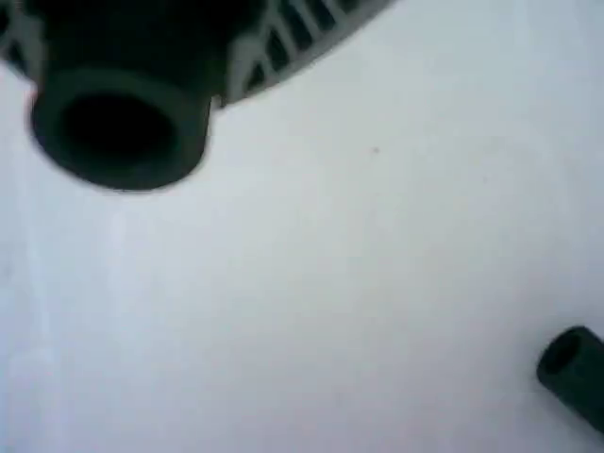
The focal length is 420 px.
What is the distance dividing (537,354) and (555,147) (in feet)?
0.355

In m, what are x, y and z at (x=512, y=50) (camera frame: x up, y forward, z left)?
(0.085, 0.205, -0.096)

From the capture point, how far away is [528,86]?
207 millimetres

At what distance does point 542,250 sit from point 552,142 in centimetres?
5.4

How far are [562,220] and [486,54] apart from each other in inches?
3.57

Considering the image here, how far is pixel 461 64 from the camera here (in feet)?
0.687

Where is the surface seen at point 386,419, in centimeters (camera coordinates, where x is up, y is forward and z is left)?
(-11.1, 24.6, -4.2)

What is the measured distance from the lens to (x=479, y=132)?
21.3cm

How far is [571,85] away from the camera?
204 mm

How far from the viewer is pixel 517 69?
0.206 m

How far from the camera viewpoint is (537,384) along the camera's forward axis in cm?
23.1

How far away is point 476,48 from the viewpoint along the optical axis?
0.207 m

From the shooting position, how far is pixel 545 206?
215 mm
